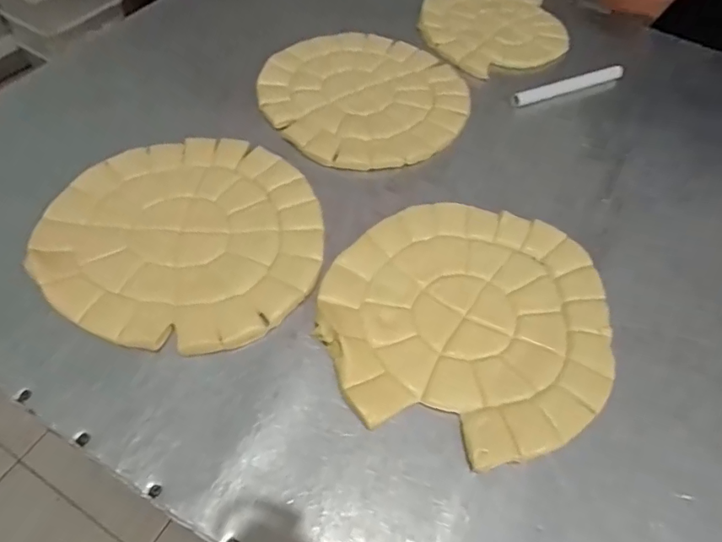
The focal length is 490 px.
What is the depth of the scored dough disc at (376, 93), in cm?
72.6
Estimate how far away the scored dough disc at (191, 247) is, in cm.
56.3
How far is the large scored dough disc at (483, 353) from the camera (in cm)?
52.9
